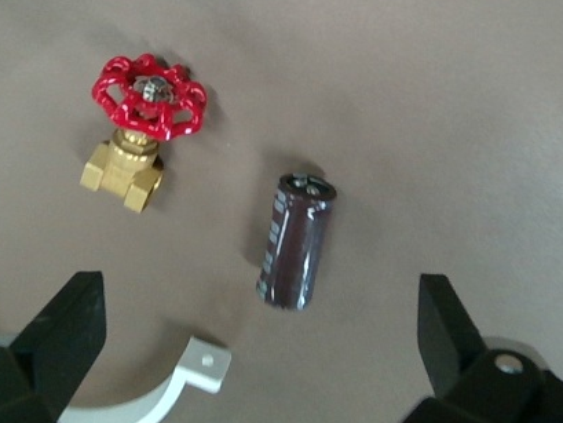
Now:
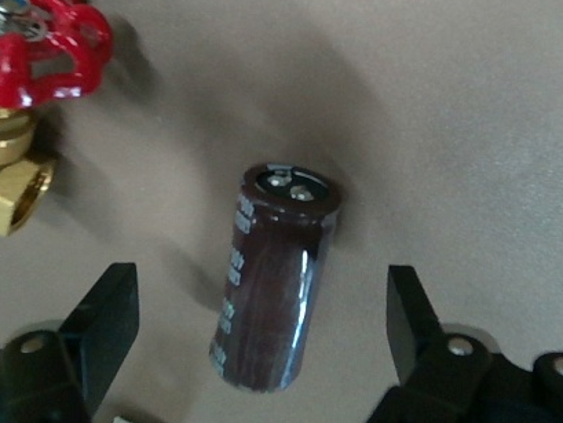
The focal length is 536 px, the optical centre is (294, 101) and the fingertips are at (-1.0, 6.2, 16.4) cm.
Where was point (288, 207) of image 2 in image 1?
[305, 198]
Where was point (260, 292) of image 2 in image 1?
[286, 247]
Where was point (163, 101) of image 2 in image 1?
[230, 133]
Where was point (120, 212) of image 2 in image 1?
[203, 200]
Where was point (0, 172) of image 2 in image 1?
[139, 175]
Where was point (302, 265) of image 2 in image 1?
[312, 232]
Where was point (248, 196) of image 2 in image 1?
[282, 190]
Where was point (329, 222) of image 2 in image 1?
[330, 208]
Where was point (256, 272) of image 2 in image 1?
[284, 236]
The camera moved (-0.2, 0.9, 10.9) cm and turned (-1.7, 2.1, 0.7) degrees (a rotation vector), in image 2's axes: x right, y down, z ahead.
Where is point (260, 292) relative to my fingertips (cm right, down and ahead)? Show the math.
In image 1: (286, 247)
Lens distortion: small
With the camera's turn undone = (286, 247) rotated by (1.7, -2.1, -0.7) degrees = (268, 230)
Disparity in y = 230 − 292 = -62 px
Pixels from centre = 230 − 101 = 129 px
Depth = (focal length × move down − pixels from centre × move ahead) / disparity = (536 × 0.9 − 129 × 10.9) / (-62) = (482.4 − 1406.1) / (-62) = -923.7 / (-62) = 14.9 cm
Right of the camera = (x − centre x) × depth / focal length = (260 − 294) × 14.9 / 536 = -0.9 cm
Down from the camera = (y − centre y) × depth / focal length = (292 − 101) × 14.9 / 536 = 5.3 cm
Offset = (right, down, depth) − fingertips = (-0.9, 5.3, 14.9) − (-1.0, 6.2, 16.4) = (0.1, -0.9, -1.5) cm
Would closing now pinch that exact spot? yes
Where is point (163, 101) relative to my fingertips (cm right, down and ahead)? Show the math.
In image 1: (230, 133)
Lens distortion: small
With the camera's turn undone = (230, 133) rotated by (1.7, -2.1, -0.7) degrees = (210, 118)
Disparity in x = 210 − 163 = 47 px
Pixels from centre = 210 − 294 = -84 px
Depth = (focal length × move right − pixels from centre × move ahead) / disparity = (536 × (-0.2) − (-84) × 10.9) / 47 = (-107.2 − (-915.6)) / 47 = 808.4 / 47 = 17.2 cm
Right of the camera = (x − centre x) × depth / focal length = (163 − 294) × 17.2 / 536 = -4.2 cm
Down from the camera = (y − centre y) × depth / focal length = (101 − 101) × 17.2 / 536 = 0.0 cm
Offset = (right, down, depth) − fingertips = (-4.2, 0.0, 17.2) − (-1.0, 6.2, 16.4) = (-3.2, -6.2, 0.8) cm
Would closing now pinch that exact spot? no
